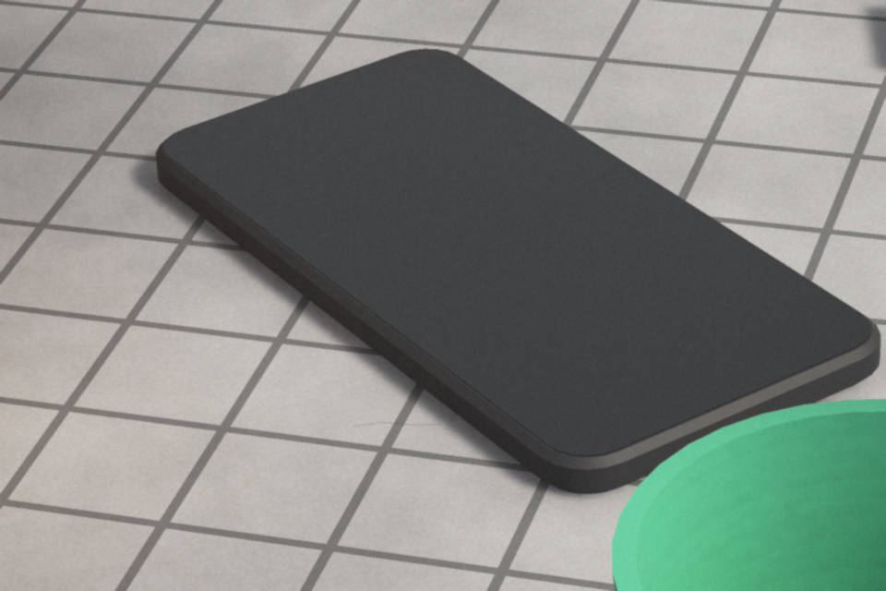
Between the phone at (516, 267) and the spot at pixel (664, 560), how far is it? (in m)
0.250

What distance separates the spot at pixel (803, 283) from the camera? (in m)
0.665

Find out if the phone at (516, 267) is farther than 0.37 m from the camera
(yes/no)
yes

